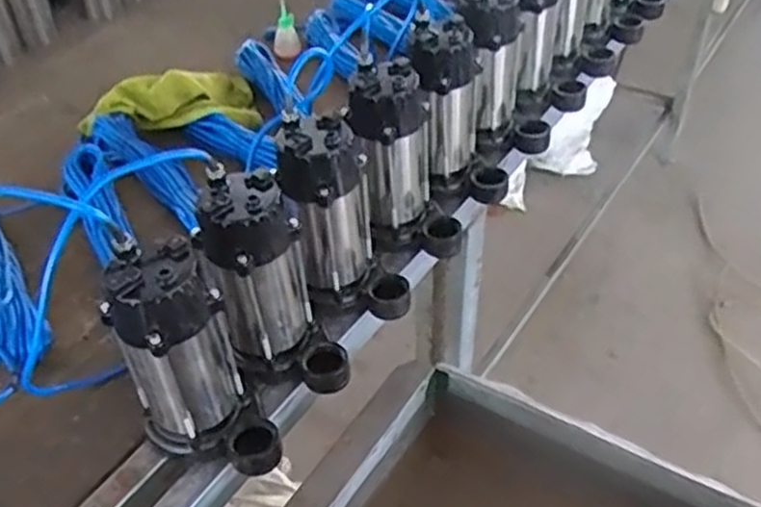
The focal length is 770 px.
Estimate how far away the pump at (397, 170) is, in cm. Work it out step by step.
Opposite edges: (393, 61), (441, 258)
True size ≈ 26.7 cm
Size in the image = sqrt((441 - 393)^2 + (258 - 61)^2) = 203 px
Distance = focal length * true size / size in the image = 770 * 26.7 / 203 = 101.3 cm
